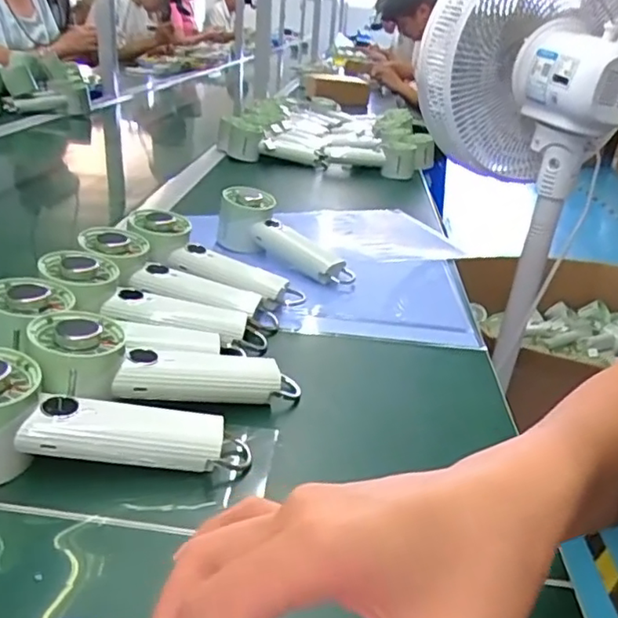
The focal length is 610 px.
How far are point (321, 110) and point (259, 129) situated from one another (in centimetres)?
50.6

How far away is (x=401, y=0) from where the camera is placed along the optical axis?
2.24 metres

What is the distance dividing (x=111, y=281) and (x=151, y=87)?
1.89 m

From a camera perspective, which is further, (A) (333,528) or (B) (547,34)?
(B) (547,34)

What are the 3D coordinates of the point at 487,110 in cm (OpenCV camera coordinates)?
(25.7, -28.7, 87.7)

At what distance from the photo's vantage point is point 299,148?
1235 mm

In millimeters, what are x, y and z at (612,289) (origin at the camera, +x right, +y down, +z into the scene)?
(851, -56, 1704)

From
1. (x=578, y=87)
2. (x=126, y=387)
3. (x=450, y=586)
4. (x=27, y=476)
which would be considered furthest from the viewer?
(x=578, y=87)

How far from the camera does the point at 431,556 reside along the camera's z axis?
0.600 ft

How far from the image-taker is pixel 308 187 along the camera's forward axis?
110.2 centimetres

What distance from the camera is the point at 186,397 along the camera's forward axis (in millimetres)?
432

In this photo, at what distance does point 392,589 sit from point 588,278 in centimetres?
174.1

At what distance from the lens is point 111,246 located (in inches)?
21.54

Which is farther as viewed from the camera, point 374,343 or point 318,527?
point 374,343

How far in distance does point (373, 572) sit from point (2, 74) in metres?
1.49

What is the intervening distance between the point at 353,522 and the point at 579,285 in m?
1.71

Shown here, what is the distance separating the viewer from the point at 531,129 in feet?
2.84

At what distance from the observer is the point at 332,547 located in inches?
7.02

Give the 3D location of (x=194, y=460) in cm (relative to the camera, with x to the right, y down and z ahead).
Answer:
(-7.1, 9.3, 37.4)

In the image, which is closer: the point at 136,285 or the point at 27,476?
the point at 27,476

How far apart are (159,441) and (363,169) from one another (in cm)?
93.1

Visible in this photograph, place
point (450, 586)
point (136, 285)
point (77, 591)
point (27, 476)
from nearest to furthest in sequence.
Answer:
point (450, 586) < point (77, 591) < point (27, 476) < point (136, 285)

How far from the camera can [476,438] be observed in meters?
0.51
